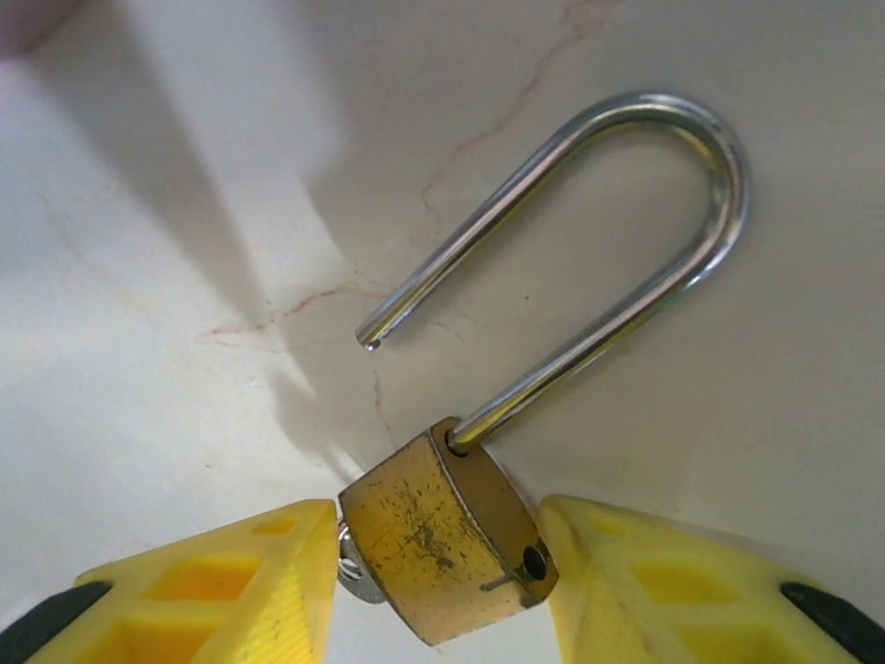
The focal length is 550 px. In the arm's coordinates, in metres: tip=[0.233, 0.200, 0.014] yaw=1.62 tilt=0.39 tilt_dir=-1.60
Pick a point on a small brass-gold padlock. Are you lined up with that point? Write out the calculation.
Small brass-gold padlock: pixel (444, 533)
Where the gripper would land: (447, 526)
Gap right in the picture: about 0.003 m
Gap up in the picture: about 0.009 m
Picture right, in the arm's axes = (cos(yaw), sin(yaw)) = (cos(1.62), sin(1.62)) = (-0.049, 0.999)
Picture up, in the arm's axes = (-sin(yaw), cos(yaw)) = (-0.999, -0.049)
Move = gap right * picture right + gap up * picture up = 0.003 * (-0.049, 0.999) + 0.009 * (-0.999, -0.049) = (-0.009, 0.003) m
Target = tip + move = (0.233, 0.200) + (-0.009, 0.003) = (0.224, 0.203) m
Distance to move = sqrt((-0.009)^2 + 0.003^2) = 0.009 m
Lined up (within 0.02 m)? 0.009 < 0.02, so yes
